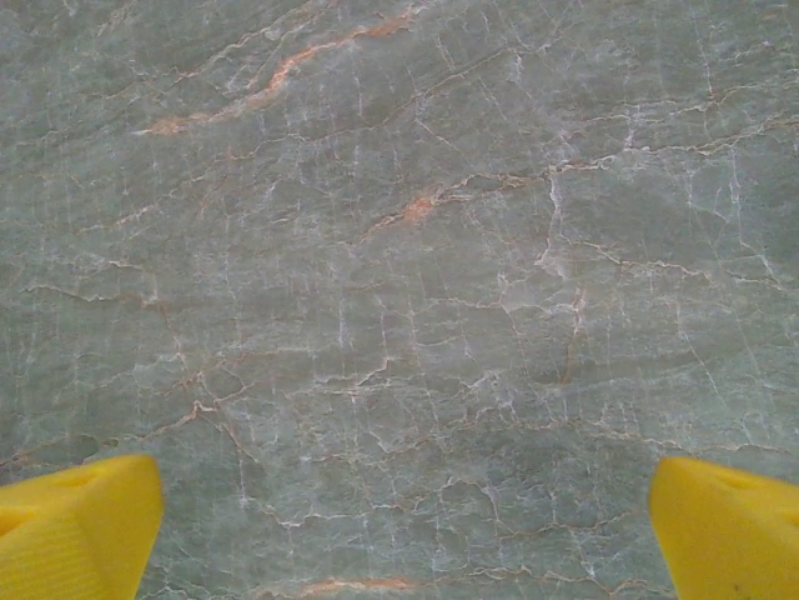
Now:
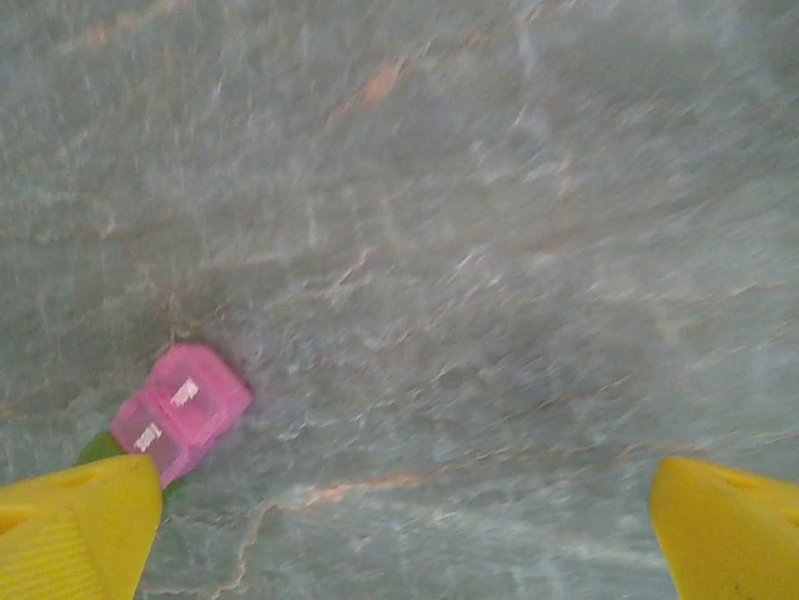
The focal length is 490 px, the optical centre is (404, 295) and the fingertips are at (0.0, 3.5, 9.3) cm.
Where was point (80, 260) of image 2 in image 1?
[120, 323]
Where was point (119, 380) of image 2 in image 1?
[136, 444]
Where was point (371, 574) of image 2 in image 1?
out of view
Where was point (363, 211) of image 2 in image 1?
[390, 321]
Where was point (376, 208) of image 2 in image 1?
[402, 319]
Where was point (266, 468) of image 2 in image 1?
[266, 553]
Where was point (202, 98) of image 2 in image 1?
[256, 195]
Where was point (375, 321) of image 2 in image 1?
[389, 425]
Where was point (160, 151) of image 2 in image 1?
[210, 236]
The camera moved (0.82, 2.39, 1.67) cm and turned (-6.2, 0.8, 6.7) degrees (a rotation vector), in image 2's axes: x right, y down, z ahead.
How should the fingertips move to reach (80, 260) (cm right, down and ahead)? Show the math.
In image 1: (120, 323)
Lens distortion: small
Without the rotation = (120, 323) rotated by (6.2, -0.8, -6.7) degrees = (114, 304)
Shift in y = 304 - 260 = 44 px
Pixels from centre = 304 - 295 = 9 px
Depth = (focal length · move down - pixels from centre · move ahead) / shift = (490 · 2.39 - 9 · 1.67) / 44 = (1171.1 - 15.03) / 44 = 1156.07 / 44 = 26.3 cm
Right of the camera ≈ -17.6 cm
Down from the camera ≈ -1.9 cm
From the fingertips = (right, down, depth) - fingertips = (-17.6, -1.9, 26.3) - (0.0, 3.5, 9.3) = (-17.6, -5.4, 17.0) cm
Between the fingers? no
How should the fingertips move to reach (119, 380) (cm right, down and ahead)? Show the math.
In image 1: (136, 444)
Lens distortion: small
Without the rotation = (136, 444) rotated by (6.2, -0.8, -6.7) degrees = (151, 418)
Shift in y = 418 - 380 = 38 px
Pixels from centre = 418 - 295 = 123 px
Depth = (focal length · move down - pixels from centre · move ahead) / shift = (490 · 2.39 - 123 · 1.67) / 38 = (1171.1 - 205.41) / 38 = 965.69 / 38 = 25.4 cm
Right of the camera ≈ -15.0 cm
Down from the camera ≈ 4.4 cm
From the fingertips = (right, down, depth) - fingertips = (-15.0, 4.4, 25.4) - (0.0, 3.5, 9.3) = (-15.0, 0.9, 16.1) cm
Between the fingers? no
